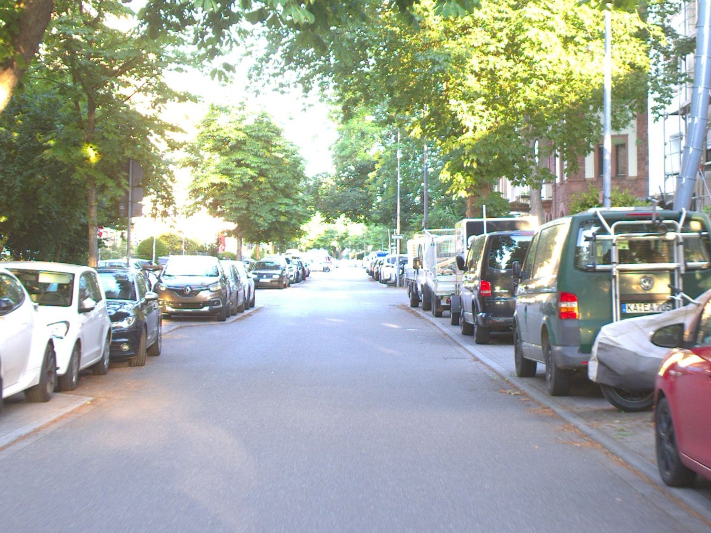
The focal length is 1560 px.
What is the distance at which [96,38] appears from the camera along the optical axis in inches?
1211

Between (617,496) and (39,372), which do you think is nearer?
(617,496)

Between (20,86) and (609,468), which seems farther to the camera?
(20,86)

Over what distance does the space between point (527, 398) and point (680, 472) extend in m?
6.92

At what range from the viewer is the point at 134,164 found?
3548cm

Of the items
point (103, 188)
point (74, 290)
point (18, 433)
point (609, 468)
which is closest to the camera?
point (609, 468)

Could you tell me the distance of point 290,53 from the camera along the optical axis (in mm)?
40752

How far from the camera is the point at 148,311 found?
2238 cm

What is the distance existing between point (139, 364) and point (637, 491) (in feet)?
44.3

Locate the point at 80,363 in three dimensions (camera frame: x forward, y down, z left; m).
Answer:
(18.29, 1.12, 3.21)

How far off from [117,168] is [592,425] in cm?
2435

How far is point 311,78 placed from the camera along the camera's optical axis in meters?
40.6

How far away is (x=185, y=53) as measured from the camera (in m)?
32.9

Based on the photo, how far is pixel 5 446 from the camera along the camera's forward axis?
492 inches

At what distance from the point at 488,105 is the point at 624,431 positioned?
2905cm

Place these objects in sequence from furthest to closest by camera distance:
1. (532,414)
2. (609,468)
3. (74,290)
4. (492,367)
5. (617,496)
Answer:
(492,367) → (74,290) → (532,414) → (609,468) → (617,496)

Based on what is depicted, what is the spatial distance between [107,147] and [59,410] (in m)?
18.4

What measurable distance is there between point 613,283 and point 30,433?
6.11 m

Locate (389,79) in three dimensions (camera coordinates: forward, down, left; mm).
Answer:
(39444, -4700, -869)

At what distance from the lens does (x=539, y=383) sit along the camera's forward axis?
18623 millimetres

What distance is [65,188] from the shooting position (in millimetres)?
37232

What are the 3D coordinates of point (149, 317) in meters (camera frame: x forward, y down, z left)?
(22.40, 0.72, 2.95)

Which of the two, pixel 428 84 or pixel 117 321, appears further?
pixel 428 84
